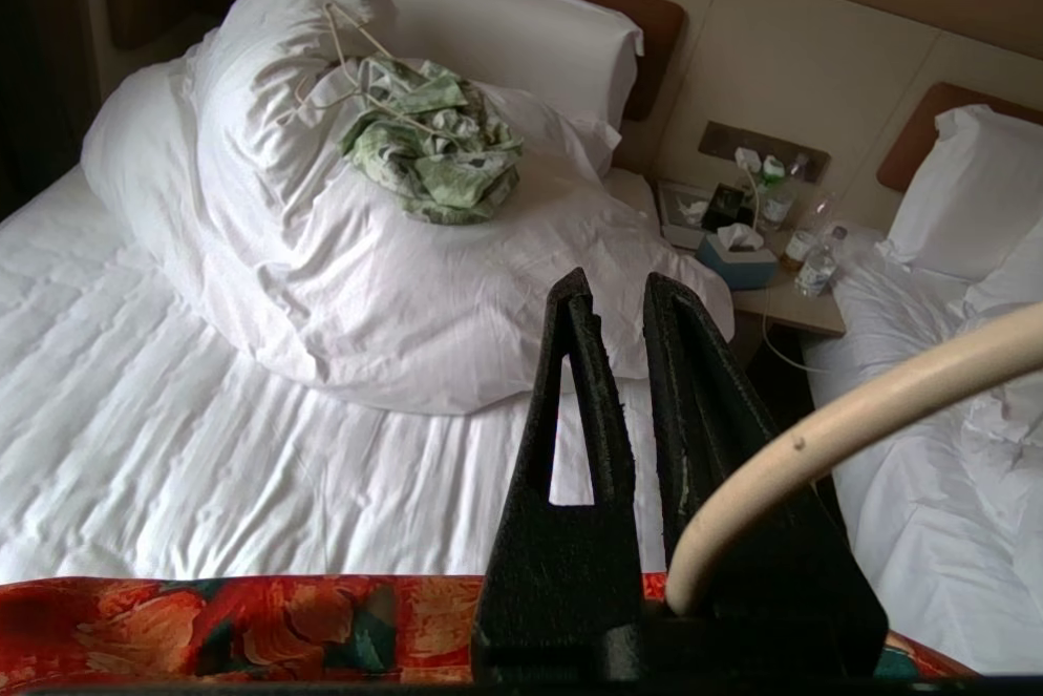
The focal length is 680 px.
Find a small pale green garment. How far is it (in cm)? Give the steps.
Pixel: (452, 177)
Edges: (357, 76), (501, 202)
Span in the image = √((501 - 357)² + (202 - 76)²) = 191 px
True span ≈ 28.4 cm
Distance from the camera = focal length · true span / span in the image = 680 · 28.4 / 191 = 101.1 cm
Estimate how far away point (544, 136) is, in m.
1.358
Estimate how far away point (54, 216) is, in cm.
115.1
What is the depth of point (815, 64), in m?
1.629
